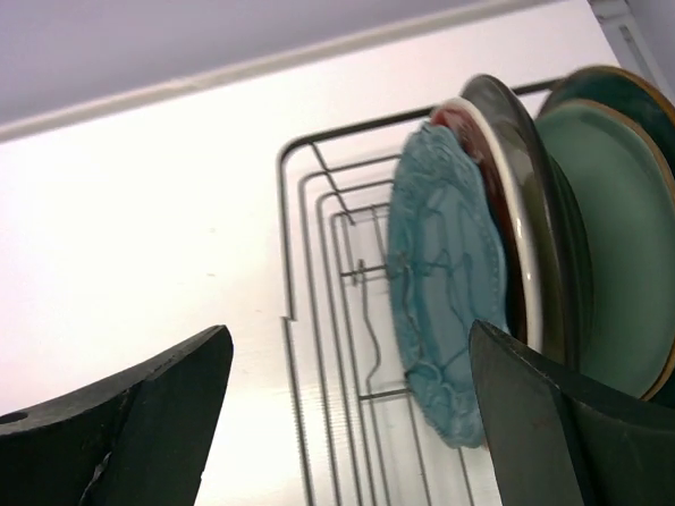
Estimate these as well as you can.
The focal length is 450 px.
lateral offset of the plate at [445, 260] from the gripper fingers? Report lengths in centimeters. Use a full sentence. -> The side offset from the fingertips to the plate at [445, 260] works out to 6 cm right.
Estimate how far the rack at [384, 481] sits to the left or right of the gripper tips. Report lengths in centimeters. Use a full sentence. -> The left/right gap between the gripper fingers and the rack at [384, 481] measures 2 cm right.
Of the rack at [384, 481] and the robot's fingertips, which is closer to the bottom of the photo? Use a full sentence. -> The rack at [384, 481] is closer to the bottom edge than the robot's fingertips.
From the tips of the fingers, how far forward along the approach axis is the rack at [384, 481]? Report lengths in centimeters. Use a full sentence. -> Along where the gripper points, the separation between its tips and the rack at [384, 481] is 2 cm.
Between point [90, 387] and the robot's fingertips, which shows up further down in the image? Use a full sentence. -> In the image, point [90, 387] appears further down.
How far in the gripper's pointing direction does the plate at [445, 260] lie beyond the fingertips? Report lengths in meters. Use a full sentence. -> The approach-axis offset between the TCP and the plate at [445, 260] is 0.12 m.
